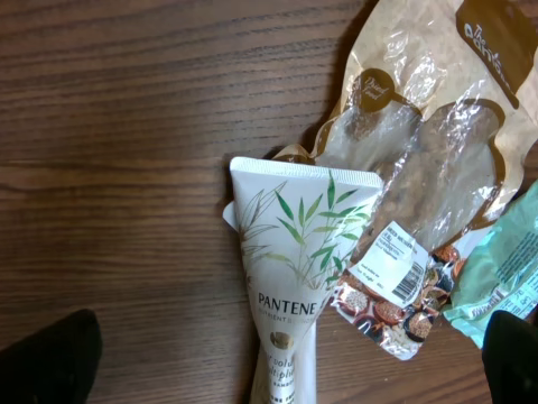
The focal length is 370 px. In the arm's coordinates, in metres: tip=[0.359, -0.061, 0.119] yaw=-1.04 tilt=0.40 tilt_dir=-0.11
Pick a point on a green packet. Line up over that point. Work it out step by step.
Green packet: at (520, 258)
Going straight down, the gripper lands at: (237, 237)
Error right in the picture ≈ 0.185 m
Error up in the picture ≈ -0.023 m
Picture right, in the arm's axes = (cos(yaw), sin(yaw)) = (cos(-1.04), sin(-1.04)) = (0.506, -0.862)
Picture up, in the arm's axes = (-sin(yaw), cos(yaw)) = (0.862, 0.506)
Move = error right × picture right + error up × picture up = 0.185 × (0.506, -0.862) + (-0.023) × (0.862, 0.506) = (0.074, -0.171) m
Target = tip + move = (0.359, -0.061) + (0.074, -0.171) = (0.433, -0.232) m
Distance to move = √(0.074² + (-0.171)²) = 0.186 m
Lined up to begin with (within 0.02 m)? 0.186 ≥ 0.02, so no
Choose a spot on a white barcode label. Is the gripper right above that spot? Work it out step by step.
White barcode label: at (390, 268)
Going straight down, the gripper lands at: (237, 237)
Error right in the picture ≈ 0.091 m
Error up in the picture ≈ -0.023 m
Picture right, in the arm's axes = (cos(yaw), sin(yaw)) = (cos(-1.04), sin(-1.04)) = (0.506, -0.862)
Picture up, in the arm's axes = (-sin(yaw), cos(yaw)) = (0.862, 0.506)
Move = error right × picture right + error up × picture up = 0.091 × (0.506, -0.862) + (-0.023) × (0.862, 0.506) = (0.026, -0.090) m
Target = tip + move = (0.359, -0.061) + (0.026, -0.090) = (0.385, -0.151) m
Distance to move = √(0.026² + (-0.090)²) = 0.094 m
Lined up (within 0.02 m)? 0.094 ≥ 0.02, so no
